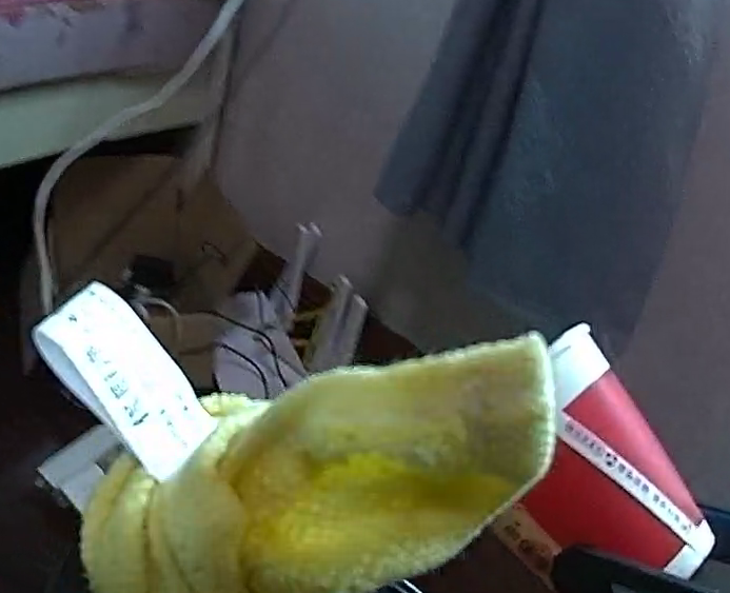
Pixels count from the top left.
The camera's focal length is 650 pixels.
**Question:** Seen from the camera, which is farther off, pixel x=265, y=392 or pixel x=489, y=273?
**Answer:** pixel x=265, y=392

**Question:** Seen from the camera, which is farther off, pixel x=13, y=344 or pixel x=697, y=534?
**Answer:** pixel x=13, y=344

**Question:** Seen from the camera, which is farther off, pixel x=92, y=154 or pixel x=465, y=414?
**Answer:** pixel x=92, y=154

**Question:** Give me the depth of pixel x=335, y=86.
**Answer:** 86.5 centimetres

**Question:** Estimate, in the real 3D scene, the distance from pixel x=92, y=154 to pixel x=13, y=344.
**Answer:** 30.0 centimetres

